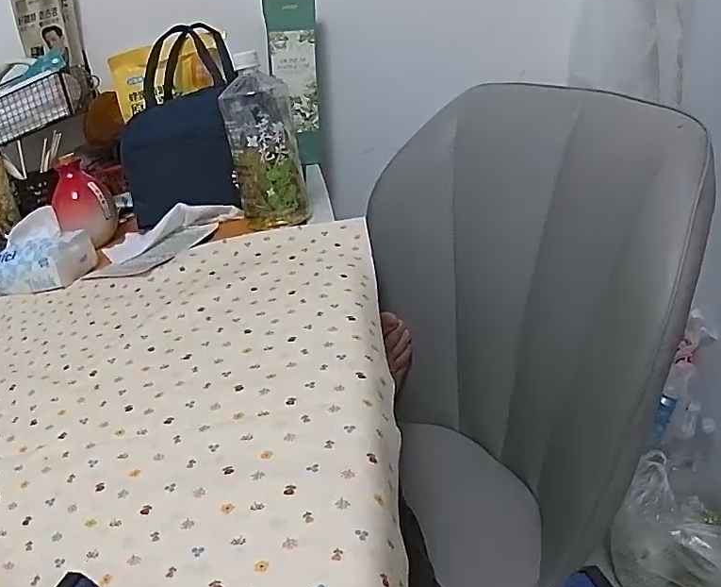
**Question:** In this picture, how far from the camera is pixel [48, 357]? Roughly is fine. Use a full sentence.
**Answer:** The z-distance from the camera to pixel [48, 357] is 52cm.

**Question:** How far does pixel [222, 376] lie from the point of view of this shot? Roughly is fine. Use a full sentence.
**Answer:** Relative to the camera, pixel [222, 376] sits at a depth of 43cm.

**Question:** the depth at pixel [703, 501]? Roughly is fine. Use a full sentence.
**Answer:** In camera coordinates, pixel [703, 501] has a depth of 88cm.

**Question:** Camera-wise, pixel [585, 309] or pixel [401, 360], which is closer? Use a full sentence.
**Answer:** Weighing pixel [585, 309] against pixel [401, 360] for camera distance, the nearer is pixel [585, 309].

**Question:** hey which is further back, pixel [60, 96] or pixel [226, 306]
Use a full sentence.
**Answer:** Ranking pixel [60, 96] and pixel [226, 306] by depth, the farther comes out as pixel [60, 96].

